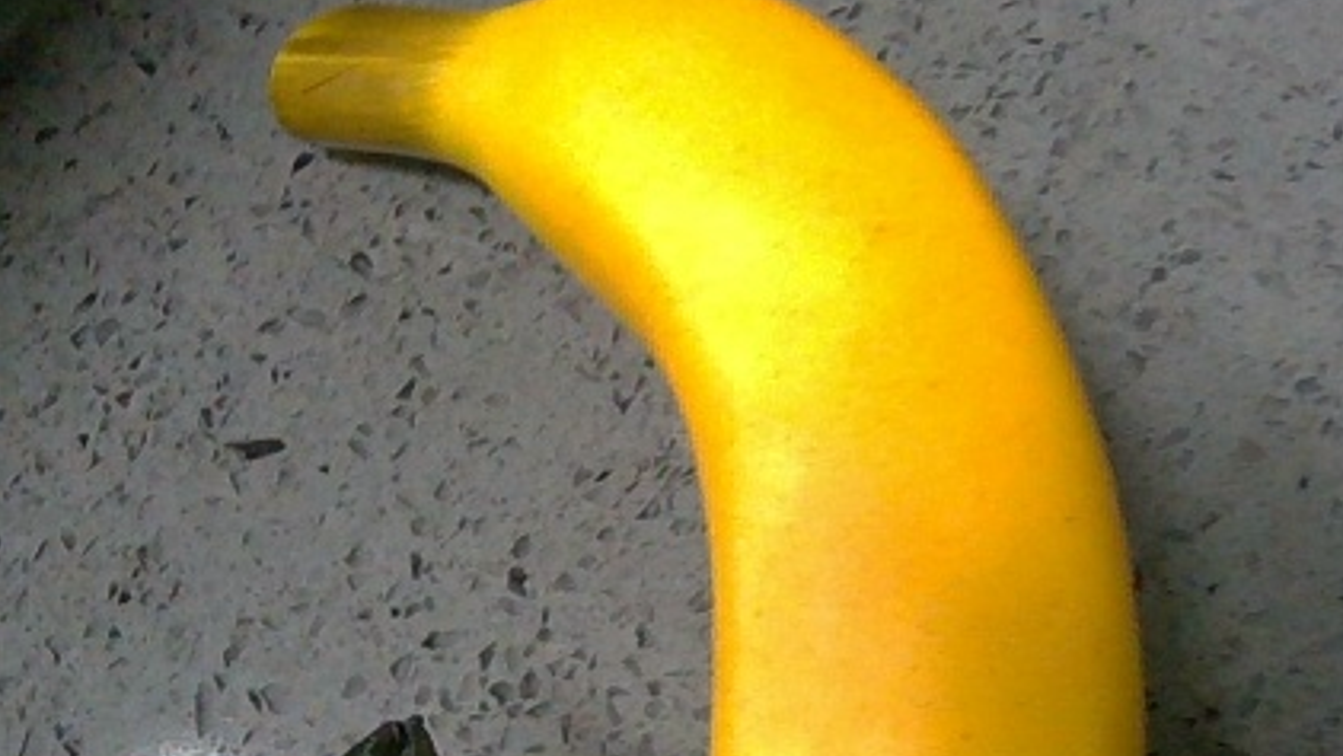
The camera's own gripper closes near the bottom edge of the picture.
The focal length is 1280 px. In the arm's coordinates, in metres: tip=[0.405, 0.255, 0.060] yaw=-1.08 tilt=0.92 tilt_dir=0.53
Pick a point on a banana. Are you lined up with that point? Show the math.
Banana: at (875, 578)
Spot straight below the gripper: (912, 747)
Offset right in the image ≈ -0.002 m
Offset up in the image ≈ 0.013 m
Image right, in the arm's axes = (cos(yaw), sin(yaw)) = (cos(-1.08), sin(-1.08)) = (0.471, -0.882)
Image up, in the arm's axes = (-sin(yaw), cos(yaw)) = (0.882, 0.471)
Move = offset right × image right + offset up × image up = -0.002 × (0.471, -0.882) + 0.013 × (0.882, 0.471) = (0.011, 0.008) m
Target = tip + move = (0.405, 0.255) + (0.011, 0.008) = (0.416, 0.263) m
Distance to move = √(0.011² + 0.008²) = 0.014 m
Lined up (within 0.02 m)? 0.014 < 0.02, so yes
